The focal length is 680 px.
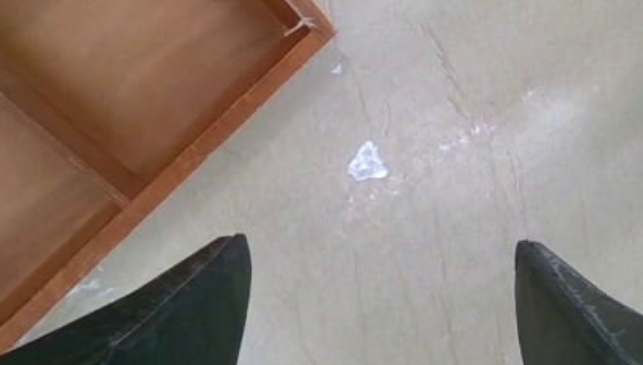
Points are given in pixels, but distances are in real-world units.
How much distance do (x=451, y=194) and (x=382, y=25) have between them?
8.2 cm

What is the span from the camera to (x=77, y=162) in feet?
0.716

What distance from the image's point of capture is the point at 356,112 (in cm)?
28.5

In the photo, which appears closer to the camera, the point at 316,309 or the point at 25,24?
the point at 25,24

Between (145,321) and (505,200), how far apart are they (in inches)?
9.35

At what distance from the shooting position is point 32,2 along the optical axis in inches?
9.75

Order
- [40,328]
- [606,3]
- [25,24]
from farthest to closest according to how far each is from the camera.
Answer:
[606,3] > [40,328] > [25,24]

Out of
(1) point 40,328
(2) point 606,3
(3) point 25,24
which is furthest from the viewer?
(2) point 606,3

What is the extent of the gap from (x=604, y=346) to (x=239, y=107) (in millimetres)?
163

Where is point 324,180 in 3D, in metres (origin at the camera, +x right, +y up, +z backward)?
(0.002, 0.001, -0.288)

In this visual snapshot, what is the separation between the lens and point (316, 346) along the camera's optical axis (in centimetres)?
30.4

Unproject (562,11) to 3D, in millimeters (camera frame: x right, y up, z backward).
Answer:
(110, 78, -295)

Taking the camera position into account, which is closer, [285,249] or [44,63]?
[44,63]

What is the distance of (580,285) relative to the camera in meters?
0.109

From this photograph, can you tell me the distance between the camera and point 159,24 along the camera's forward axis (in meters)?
0.257

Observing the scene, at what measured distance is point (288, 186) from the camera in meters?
0.286

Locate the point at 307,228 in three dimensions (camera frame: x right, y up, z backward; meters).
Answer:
(-0.005, -0.019, -0.291)

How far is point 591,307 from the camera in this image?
98 millimetres

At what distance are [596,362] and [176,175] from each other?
16.6cm

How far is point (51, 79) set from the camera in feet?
0.836

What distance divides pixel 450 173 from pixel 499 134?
2.9 cm

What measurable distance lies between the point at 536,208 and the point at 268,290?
0.426 feet

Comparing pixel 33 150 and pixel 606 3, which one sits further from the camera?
pixel 606 3
